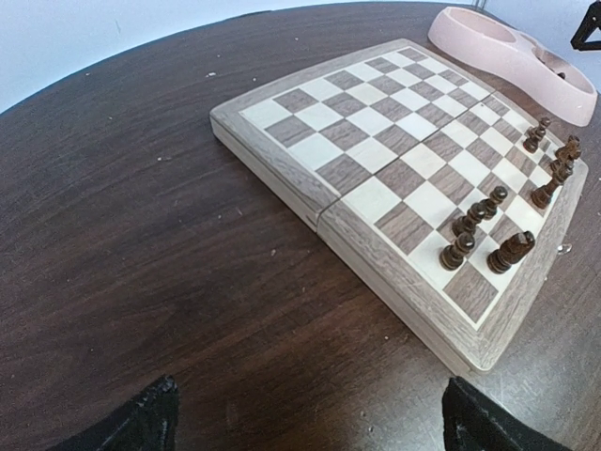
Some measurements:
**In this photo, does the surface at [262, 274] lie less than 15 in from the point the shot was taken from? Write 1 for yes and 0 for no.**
1

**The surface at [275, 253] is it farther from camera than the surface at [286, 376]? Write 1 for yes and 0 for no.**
1

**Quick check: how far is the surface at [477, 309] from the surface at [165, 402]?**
6.8 in

